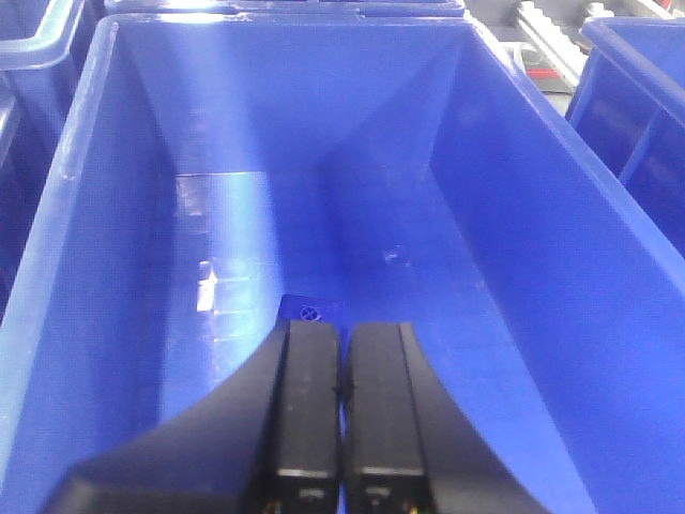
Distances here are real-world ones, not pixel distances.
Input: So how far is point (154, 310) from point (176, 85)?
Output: ~8.3in
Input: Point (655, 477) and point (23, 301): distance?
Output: ~13.7in
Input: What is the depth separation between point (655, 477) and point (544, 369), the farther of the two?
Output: ~3.9in
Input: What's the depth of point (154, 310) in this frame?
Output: ~17.4in
